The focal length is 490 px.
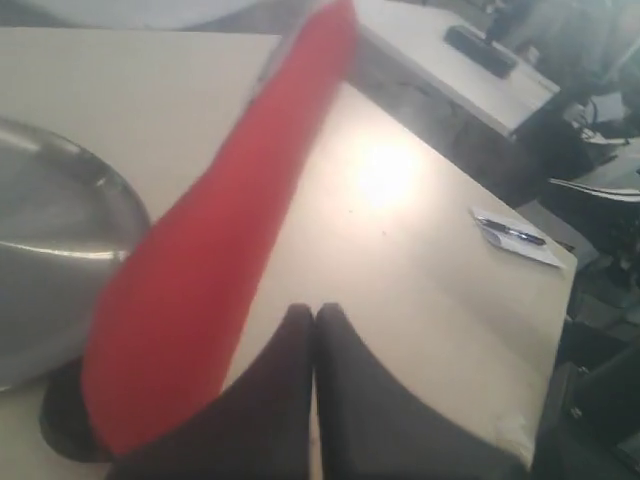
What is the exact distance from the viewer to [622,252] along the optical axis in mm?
377

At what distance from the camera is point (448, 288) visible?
559 mm

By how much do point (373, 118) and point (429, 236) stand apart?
1.006ft

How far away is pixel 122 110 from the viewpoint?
0.554m

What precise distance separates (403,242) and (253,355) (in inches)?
10.69

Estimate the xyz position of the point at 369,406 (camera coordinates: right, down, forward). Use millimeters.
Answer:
(7, 27, 71)

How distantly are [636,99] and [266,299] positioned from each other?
5.024 ft

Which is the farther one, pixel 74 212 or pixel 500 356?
pixel 500 356

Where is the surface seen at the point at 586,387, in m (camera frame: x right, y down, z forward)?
(0.238, 0.150, 0.441)

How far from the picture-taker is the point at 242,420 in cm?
6.7

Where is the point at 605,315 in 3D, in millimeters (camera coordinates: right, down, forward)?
(903, 307, 1564)

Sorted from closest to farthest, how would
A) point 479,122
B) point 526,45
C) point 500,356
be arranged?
1. point 500,356
2. point 479,122
3. point 526,45

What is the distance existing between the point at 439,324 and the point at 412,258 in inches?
3.70

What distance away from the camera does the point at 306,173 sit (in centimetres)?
62.0

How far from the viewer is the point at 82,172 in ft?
1.408

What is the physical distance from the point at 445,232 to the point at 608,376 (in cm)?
26.8

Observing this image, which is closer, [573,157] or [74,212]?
[74,212]

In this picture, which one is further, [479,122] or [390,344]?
[479,122]

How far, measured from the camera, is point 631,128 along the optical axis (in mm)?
1565

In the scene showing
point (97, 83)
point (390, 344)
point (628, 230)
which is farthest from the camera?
point (97, 83)

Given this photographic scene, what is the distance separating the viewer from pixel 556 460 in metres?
0.394

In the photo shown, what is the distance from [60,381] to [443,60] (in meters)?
1.366

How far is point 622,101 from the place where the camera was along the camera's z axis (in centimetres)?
151.3
